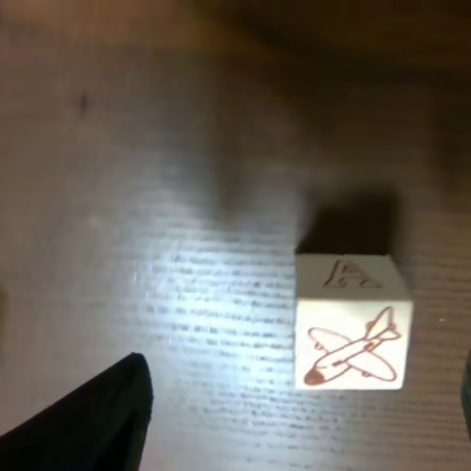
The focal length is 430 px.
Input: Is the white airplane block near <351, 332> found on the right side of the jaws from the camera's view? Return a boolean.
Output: true
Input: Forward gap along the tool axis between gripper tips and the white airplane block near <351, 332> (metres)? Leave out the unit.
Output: 0.018
